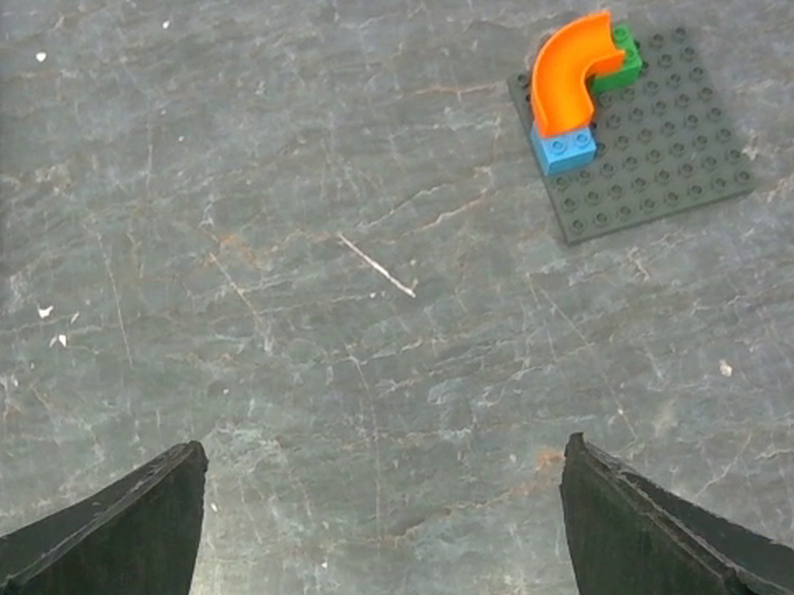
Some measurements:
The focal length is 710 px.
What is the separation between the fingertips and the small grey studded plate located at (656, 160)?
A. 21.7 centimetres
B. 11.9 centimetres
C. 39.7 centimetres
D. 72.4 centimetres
C.
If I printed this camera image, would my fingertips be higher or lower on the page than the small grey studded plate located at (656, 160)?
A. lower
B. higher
A.
